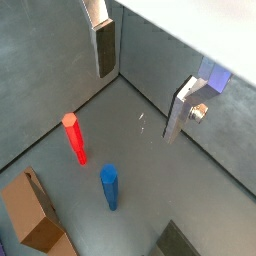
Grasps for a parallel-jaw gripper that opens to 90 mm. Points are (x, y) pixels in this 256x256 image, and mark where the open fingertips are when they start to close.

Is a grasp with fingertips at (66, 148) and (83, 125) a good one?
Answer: Yes

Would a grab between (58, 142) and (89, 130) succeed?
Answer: Yes

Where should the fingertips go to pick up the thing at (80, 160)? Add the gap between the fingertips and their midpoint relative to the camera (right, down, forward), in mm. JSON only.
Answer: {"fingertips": [[62, 142], [86, 129]], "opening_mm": 43, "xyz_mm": [-85, 8, 265]}

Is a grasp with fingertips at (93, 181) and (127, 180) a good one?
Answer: Yes

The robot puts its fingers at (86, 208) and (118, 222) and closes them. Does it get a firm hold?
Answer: No

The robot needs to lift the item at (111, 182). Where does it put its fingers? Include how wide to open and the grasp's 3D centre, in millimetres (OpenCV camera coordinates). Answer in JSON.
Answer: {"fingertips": [[94, 190], [125, 181]], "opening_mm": 44, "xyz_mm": [-21, 61, 225]}

